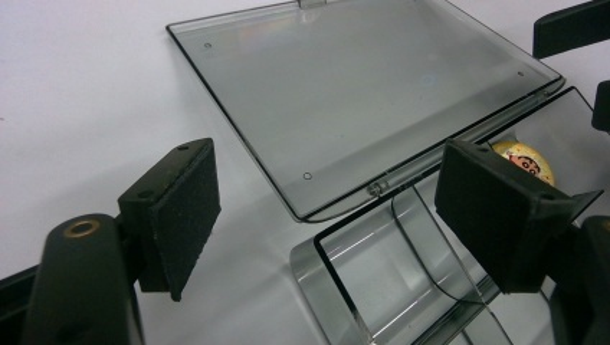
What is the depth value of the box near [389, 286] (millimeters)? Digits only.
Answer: 147
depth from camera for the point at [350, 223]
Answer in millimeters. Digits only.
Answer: 152
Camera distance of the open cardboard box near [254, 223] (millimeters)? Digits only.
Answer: not in frame
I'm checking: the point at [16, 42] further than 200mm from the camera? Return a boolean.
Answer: false
